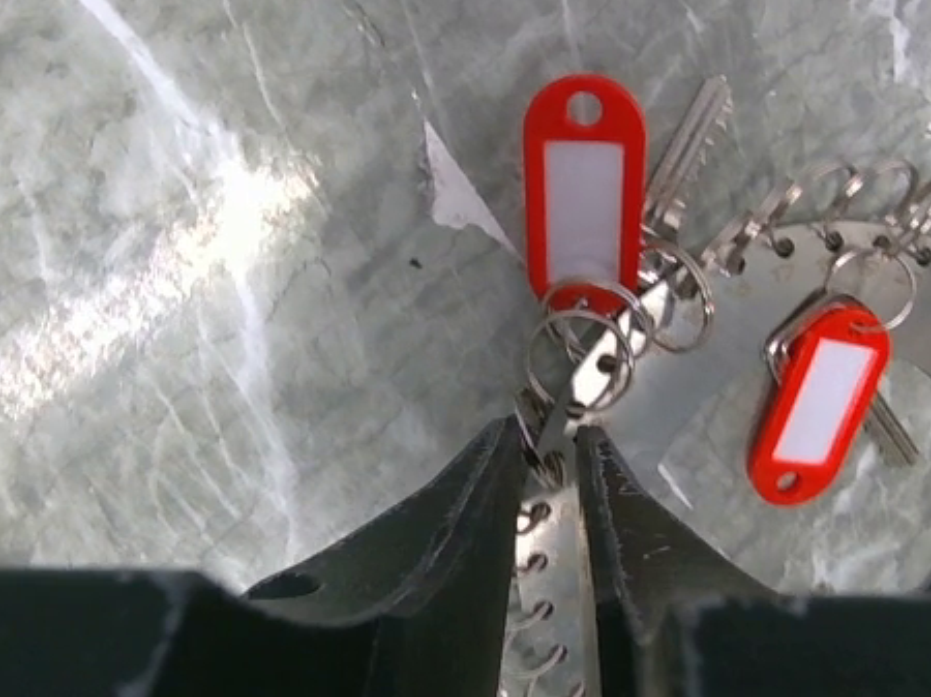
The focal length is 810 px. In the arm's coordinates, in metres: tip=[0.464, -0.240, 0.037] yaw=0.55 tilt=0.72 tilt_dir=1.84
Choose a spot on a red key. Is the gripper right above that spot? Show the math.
Red key: at (582, 158)
Going straight down, the gripper lands at: (526, 410)
Error right in the image ≈ 0.009 m
Error up in the image ≈ 0.051 m
Image right, in the arm's axes = (cos(yaw), sin(yaw)) = (cos(0.55), sin(0.55)) = (0.853, 0.523)
Image up, in the arm's axes = (-sin(yaw), cos(yaw)) = (-0.523, 0.853)
Move = error right × image right + error up × image up = 0.009 × (0.853, 0.523) + 0.051 × (-0.523, 0.853) = (-0.019, 0.048) m
Goal = tip + move = (0.464, -0.240) + (-0.019, 0.048) = (0.445, -0.192) m
Distance to move = √((-0.019)² + 0.048²) = 0.052 m
Lined up (within 0.02 m)? 0.052 ≥ 0.02, so no
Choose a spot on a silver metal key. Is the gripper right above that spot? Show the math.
Silver metal key: at (898, 451)
Going straight down, the gripper lands at: (526, 410)
Error right in the image ≈ 0.091 m
Error up in the image ≈ -0.016 m
Image right, in the arm's axes = (cos(yaw), sin(yaw)) = (cos(0.55), sin(0.55)) = (0.853, 0.523)
Image up, in the arm's axes = (-sin(yaw), cos(yaw)) = (-0.523, 0.853)
Move = error right × image right + error up × image up = 0.091 × (0.853, 0.523) + (-0.016) × (-0.523, 0.853) = (0.086, 0.034) m
Goal = tip + move = (0.464, -0.240) + (0.086, 0.034) = (0.550, -0.206) m
Distance to move = √(0.086² + 0.034²) = 0.092 m
Lined up (within 0.02 m)? 0.092 ≥ 0.02, so no
